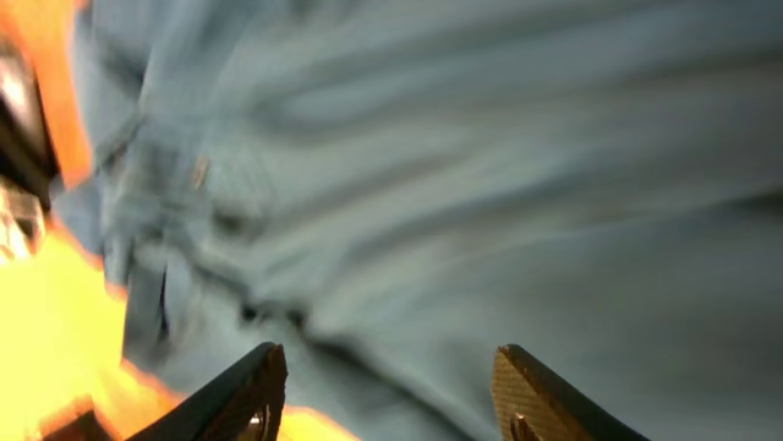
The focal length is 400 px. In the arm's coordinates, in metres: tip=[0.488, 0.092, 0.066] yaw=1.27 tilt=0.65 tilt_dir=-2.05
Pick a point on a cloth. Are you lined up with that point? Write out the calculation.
Cloth: at (414, 183)
Going straight down, the gripper lands at: (502, 265)
Error right in the picture ≈ -0.040 m
Error up in the picture ≈ 0.025 m
Picture right, in the arm's axes = (cos(yaw), sin(yaw)) = (cos(1.27), sin(1.27)) = (0.296, 0.955)
Picture up, in the arm's axes = (-sin(yaw), cos(yaw)) = (-0.955, 0.296)
Move = error right * picture right + error up * picture up = -0.040 * (0.296, 0.955) + 0.025 * (-0.955, 0.296) = (-0.036, -0.031) m
Goal = tip + move = (0.488, 0.092) + (-0.036, -0.031) = (0.452, 0.061) m
Length of the move = sqrt((-0.036)^2 + (-0.031)^2) = 0.048 m
Lined up (within 0.02 m)? 0.048 >= 0.02, so no
